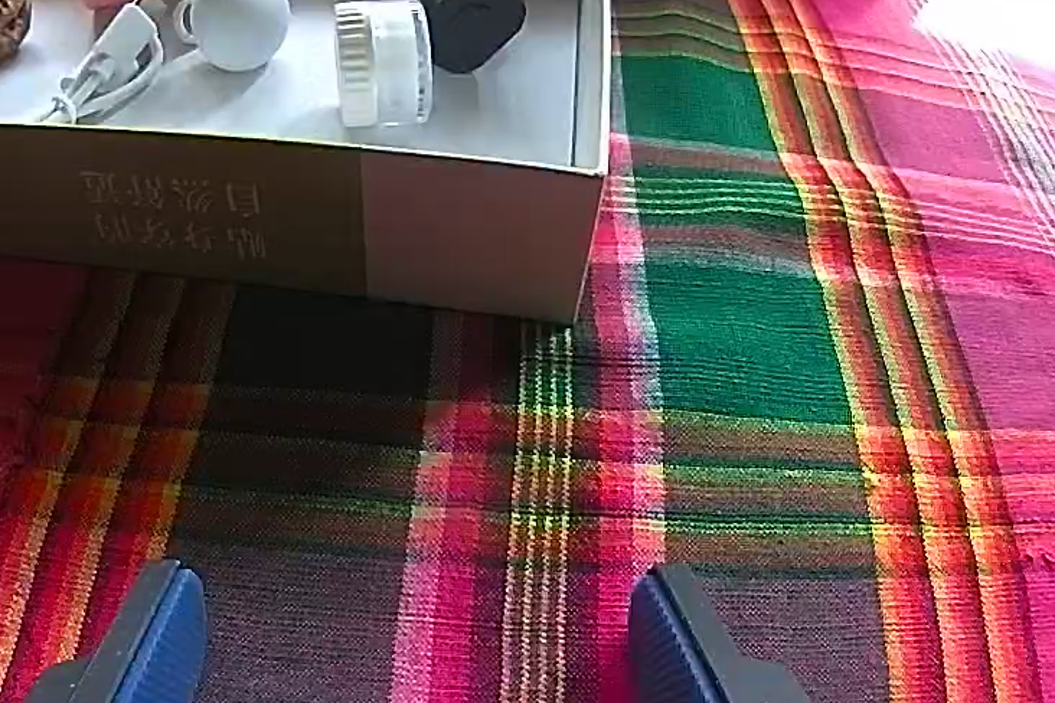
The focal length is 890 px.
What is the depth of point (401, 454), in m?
0.14
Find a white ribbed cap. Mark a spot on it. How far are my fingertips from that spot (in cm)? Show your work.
Where the fingertips would meet: at (415, 604), depth ≈ 12.9 cm
White ribbed cap: at (379, 33), depth ≈ 16.9 cm
Ahead = object depth - fingertip depth = 16.9 - 12.9 = 4.0 cm
Right of the fingertips ≈ -0.7 cm
Down from the fingertips ≈ -10.2 cm
Total distance = √(ahead² + right² + down²) = √(4.0² + (-0.7)² + (-10.2)²) = 11.0 cm
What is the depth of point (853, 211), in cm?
17.5
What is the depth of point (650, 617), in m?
0.11
